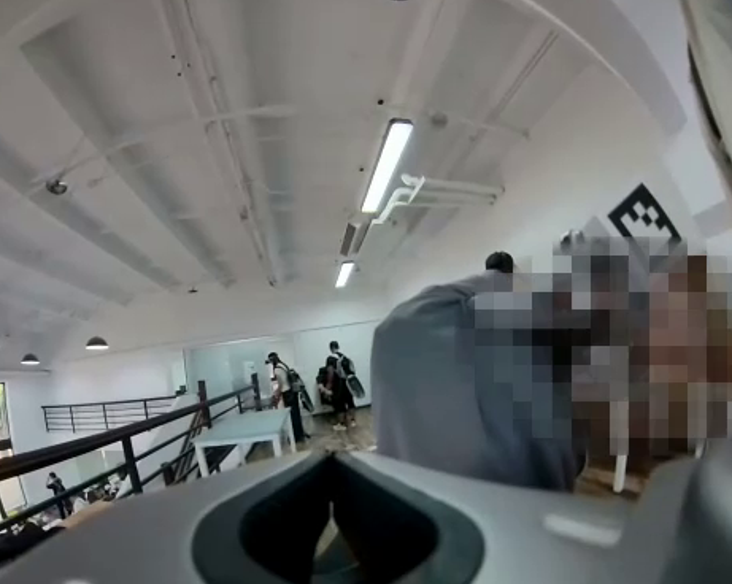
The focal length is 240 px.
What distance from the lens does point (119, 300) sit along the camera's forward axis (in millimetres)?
3927

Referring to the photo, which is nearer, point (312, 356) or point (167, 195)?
point (167, 195)

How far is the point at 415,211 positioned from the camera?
3.775 meters

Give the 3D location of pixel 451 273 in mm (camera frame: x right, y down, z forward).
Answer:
(1424, -321, 4008)

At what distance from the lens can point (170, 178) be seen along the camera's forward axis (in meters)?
2.210

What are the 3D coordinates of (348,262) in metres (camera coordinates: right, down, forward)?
(-0.296, -0.516, 4.200)

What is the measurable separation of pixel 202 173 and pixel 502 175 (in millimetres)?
3530

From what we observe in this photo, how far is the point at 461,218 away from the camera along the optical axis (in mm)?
3651

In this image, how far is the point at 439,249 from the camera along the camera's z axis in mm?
4311

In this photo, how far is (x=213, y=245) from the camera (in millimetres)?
3803

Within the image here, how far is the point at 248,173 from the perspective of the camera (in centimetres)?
242.0

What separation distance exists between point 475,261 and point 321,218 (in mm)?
2372

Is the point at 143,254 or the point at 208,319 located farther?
the point at 208,319

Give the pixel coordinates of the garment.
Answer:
(462, 378)

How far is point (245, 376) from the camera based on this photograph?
4.888 metres

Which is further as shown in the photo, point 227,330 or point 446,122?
point 227,330

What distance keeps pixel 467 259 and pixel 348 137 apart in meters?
2.348

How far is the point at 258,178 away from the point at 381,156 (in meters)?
1.445
